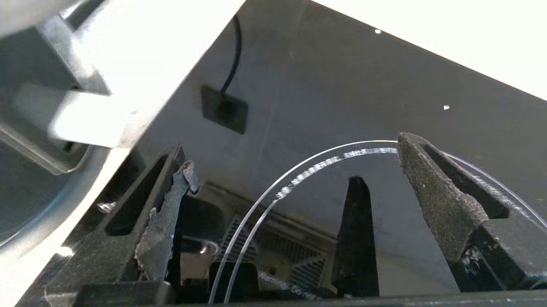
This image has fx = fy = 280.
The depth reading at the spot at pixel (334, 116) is 144 millimetres.
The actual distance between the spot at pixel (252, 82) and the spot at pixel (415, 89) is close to 95 millimetres.
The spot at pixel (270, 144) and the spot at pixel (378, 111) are 65 millimetres apart.
